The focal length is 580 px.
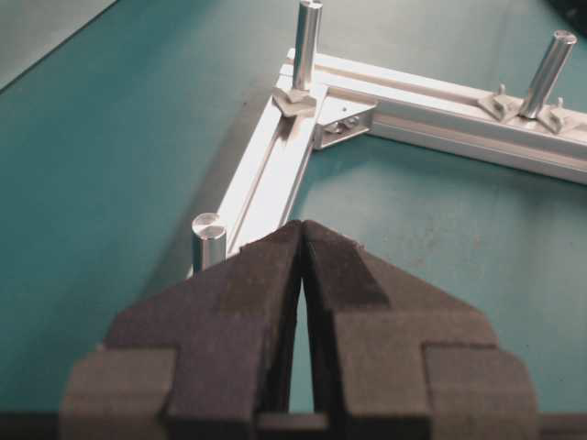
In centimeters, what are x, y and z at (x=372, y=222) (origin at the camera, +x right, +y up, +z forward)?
(4.9, -0.3, 31.6)

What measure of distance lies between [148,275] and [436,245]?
14.9 centimetres

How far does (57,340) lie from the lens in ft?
0.82

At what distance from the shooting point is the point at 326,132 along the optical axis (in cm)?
35.2

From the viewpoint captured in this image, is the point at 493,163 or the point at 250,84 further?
the point at 250,84

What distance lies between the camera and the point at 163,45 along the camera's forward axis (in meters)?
0.42

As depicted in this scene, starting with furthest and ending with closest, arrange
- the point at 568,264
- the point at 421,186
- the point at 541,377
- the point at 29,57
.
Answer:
the point at 29,57, the point at 421,186, the point at 568,264, the point at 541,377

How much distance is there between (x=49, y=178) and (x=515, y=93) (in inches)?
12.51

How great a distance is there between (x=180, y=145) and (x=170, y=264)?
8.9 cm

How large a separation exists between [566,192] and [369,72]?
0.458 ft

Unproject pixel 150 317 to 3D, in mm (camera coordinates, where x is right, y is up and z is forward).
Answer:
(-19, -14, 82)

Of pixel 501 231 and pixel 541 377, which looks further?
pixel 501 231

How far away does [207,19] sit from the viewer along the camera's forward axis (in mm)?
446

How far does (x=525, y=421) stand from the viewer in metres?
0.07

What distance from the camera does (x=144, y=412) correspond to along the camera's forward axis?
2.59 inches

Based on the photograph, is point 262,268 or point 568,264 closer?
point 262,268

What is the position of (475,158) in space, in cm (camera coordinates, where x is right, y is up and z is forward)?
(11.9, 3.6, 36.0)

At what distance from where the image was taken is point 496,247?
1.024ft

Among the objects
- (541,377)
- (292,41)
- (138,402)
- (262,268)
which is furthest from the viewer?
(292,41)

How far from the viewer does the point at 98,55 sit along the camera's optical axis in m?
0.40

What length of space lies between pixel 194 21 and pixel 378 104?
0.563 ft

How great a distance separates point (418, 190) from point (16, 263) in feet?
0.71

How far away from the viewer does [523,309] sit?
286 mm
